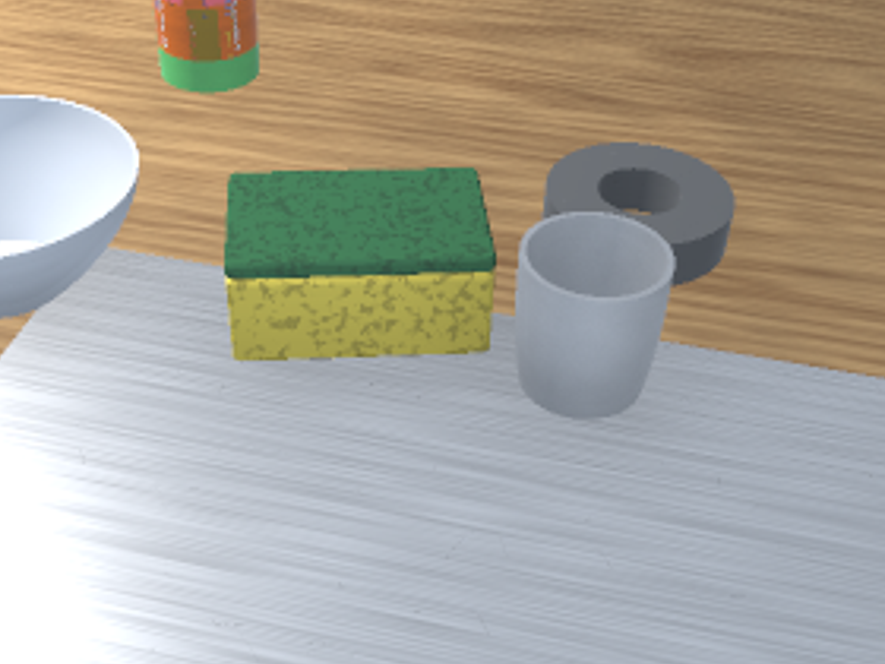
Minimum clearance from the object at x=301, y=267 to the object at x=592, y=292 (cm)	0.8
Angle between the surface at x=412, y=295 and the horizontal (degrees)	88
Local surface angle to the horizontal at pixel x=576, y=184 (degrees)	0
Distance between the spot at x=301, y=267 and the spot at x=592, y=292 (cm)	9.8
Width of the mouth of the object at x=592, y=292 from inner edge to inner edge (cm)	4.3
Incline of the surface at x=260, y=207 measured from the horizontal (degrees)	0
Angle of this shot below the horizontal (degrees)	39
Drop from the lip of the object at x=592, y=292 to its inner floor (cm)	4.6
